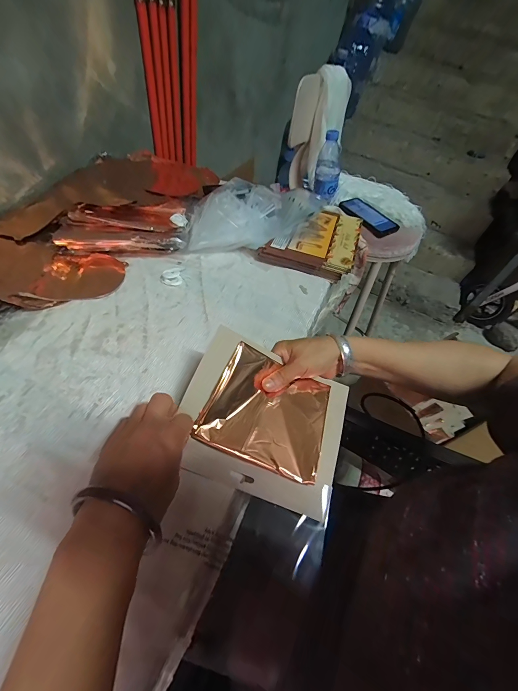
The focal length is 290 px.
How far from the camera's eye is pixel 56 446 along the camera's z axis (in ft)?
1.11

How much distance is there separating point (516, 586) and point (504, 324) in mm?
1934

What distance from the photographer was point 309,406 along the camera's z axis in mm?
366

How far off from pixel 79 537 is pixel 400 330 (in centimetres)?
168.1

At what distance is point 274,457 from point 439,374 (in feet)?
0.76

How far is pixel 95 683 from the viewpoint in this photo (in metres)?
0.15

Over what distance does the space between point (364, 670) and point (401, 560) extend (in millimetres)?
72

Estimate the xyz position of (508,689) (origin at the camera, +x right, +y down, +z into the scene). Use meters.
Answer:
(0.134, 0.185, 0.158)

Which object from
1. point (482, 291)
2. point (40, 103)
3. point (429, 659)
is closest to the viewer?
point (429, 659)

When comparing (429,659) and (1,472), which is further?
(1,472)

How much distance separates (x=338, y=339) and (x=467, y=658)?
27.9 cm

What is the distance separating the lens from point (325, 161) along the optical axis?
2.545 ft

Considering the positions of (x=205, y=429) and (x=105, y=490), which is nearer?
(x=105, y=490)

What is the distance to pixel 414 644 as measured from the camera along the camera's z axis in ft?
0.62

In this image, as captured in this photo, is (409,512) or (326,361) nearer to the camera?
(409,512)

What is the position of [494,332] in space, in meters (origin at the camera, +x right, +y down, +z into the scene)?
(1.327, -0.074, 1.664)

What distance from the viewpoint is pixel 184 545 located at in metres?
0.28

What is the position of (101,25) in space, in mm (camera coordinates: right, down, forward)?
(-312, -632, 583)

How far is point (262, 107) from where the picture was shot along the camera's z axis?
1.20 m

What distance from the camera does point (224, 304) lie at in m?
0.51

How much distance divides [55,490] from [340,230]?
632 mm

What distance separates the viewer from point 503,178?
1.60 metres

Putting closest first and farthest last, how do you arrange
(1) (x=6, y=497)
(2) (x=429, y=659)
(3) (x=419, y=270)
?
(2) (x=429, y=659) → (1) (x=6, y=497) → (3) (x=419, y=270)
